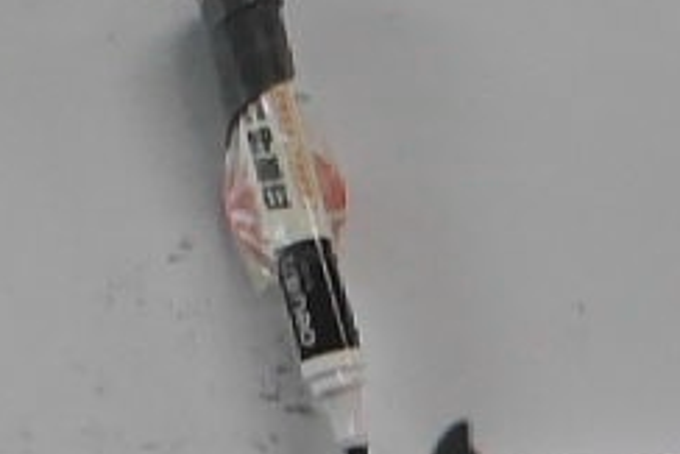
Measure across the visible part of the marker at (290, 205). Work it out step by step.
Physical span ≈ 1.7 cm
Opposite edges: (255, 213), (323, 198)
Apparent span = √((323 - 255)² + (213 - 198)²) = 70 px
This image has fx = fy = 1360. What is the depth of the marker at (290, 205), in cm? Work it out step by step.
Distance from the camera = focal length · physical span / apparent span = 1360 · 1.7 / 70 = 33.0 cm
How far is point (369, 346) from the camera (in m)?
0.343
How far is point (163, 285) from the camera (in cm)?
34.4
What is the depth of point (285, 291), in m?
0.323
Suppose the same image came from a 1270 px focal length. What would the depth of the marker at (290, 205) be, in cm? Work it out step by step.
Distance from the camera = focal length · physical span / apparent span = 1270 · 1.7 / 70 = 30.8 cm
